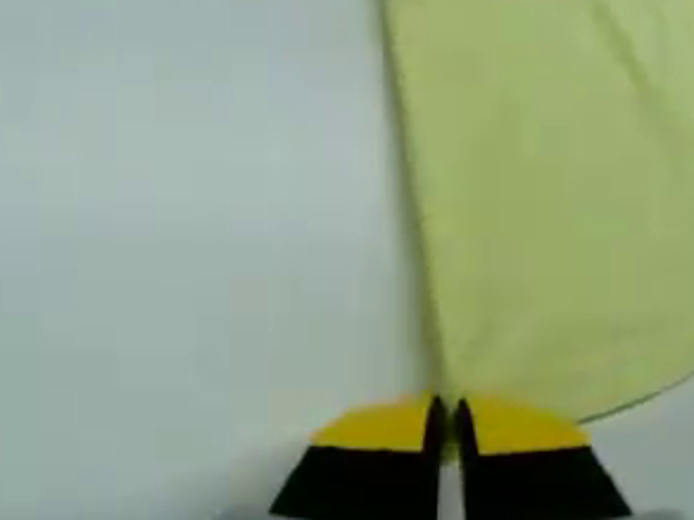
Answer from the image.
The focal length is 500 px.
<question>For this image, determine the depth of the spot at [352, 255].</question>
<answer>about 13.5 cm</answer>
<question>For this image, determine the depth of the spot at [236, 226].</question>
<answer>about 12.3 cm</answer>
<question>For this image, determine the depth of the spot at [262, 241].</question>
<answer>about 12.5 cm</answer>
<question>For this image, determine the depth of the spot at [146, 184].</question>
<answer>about 11.6 cm</answer>
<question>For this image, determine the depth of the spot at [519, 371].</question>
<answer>about 14.4 cm</answer>
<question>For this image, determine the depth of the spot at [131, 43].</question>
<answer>about 11.9 cm</answer>
